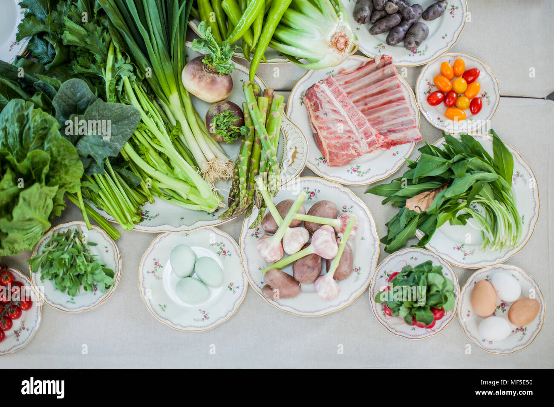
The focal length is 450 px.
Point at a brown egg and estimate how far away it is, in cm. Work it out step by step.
Location: (483, 298)
Endpoints: (482, 279), (485, 316)
Span in pixels = sqrt((485 - 482)^2 + (316 - 279)^2) = 37 px
Physical span: about 5.9 cm
Depth = focal length * physical span / span in pixels = 450 * 5.9 / 37 = 71.8 cm
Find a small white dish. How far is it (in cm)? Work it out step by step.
Location: (218, 294)
Endpoints: (140, 290), (243, 271)
Span in pixels = sqrt((243 - 140)^2 + (290 - 271)^2) = 105 px
Physical span: about 17.0 cm
Depth = focal length * physical span / span in pixels = 450 * 17.0 / 105 = 72.9 cm
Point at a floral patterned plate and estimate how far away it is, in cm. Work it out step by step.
Location: (198, 219)
Endpoints: (155, 232), (286, 117)
Span in pixels = sqrt((286 - 155)^2 + (232 - 117)^2) = 174 px
Physical span: about 28.7 cm
Depth = focal length * physical span / span in pixels = 450 * 28.7 / 174 = 74.2 cm
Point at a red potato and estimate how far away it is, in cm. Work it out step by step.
Location: (283, 213)
Endpoints: (261, 227), (303, 206)
Span in pixels = sqrt((303 - 261)^2 + (227 - 206)^2) = 47 px
Physical span: about 7.5 cm
Depth = focal length * physical span / span in pixels = 450 * 7.5 / 47 = 71.8 cm
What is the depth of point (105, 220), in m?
0.735
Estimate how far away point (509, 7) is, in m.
0.797
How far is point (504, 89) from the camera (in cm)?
78.8
